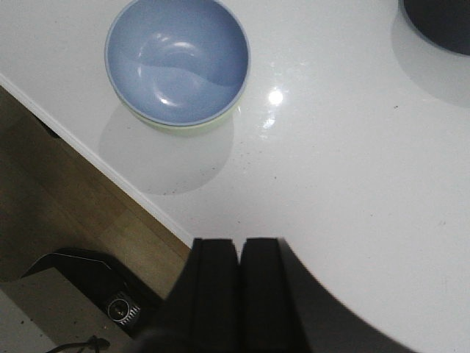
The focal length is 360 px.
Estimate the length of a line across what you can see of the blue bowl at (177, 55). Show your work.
True size ≈ 13.2 cm
Edge pixels: (105, 63), (248, 63)
Size in pixels = 248 - 105 = 143 px
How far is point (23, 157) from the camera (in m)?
1.17
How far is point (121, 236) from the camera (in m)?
1.10
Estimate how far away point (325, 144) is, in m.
0.40
